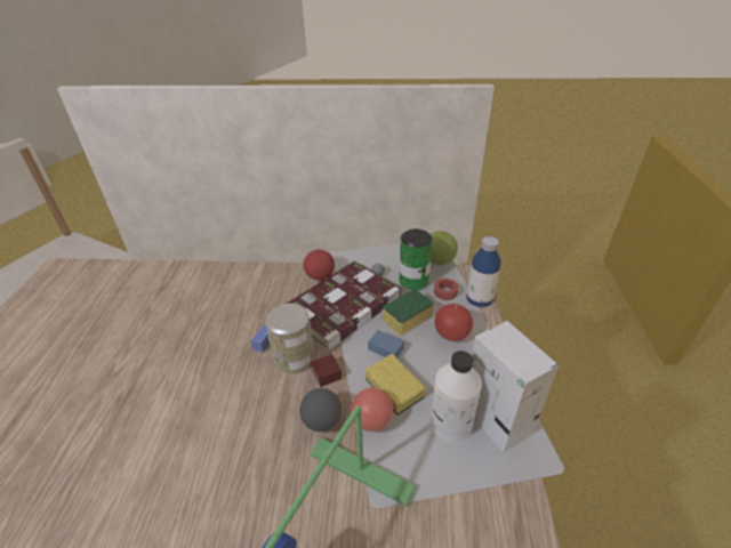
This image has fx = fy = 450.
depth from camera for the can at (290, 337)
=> 750 millimetres
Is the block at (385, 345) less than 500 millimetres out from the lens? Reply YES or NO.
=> NO
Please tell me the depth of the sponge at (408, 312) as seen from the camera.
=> 872 millimetres
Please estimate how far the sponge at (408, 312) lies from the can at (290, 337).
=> 242 millimetres
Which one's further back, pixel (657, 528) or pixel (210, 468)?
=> pixel (657, 528)
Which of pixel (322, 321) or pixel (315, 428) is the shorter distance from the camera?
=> pixel (315, 428)
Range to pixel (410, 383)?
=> 756 millimetres
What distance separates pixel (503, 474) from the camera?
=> 662 millimetres
